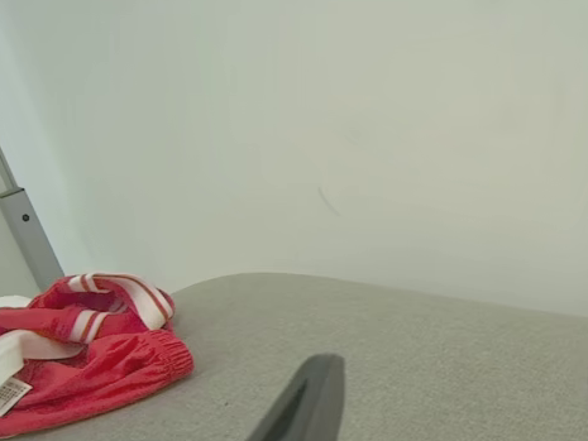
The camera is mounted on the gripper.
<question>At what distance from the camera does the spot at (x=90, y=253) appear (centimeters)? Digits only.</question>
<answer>122</answer>
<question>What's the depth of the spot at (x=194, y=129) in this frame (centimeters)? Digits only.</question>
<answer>90</answer>
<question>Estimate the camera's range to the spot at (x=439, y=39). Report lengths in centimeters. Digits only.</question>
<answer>59</answer>
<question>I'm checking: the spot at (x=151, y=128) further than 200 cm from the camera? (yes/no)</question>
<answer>No</answer>
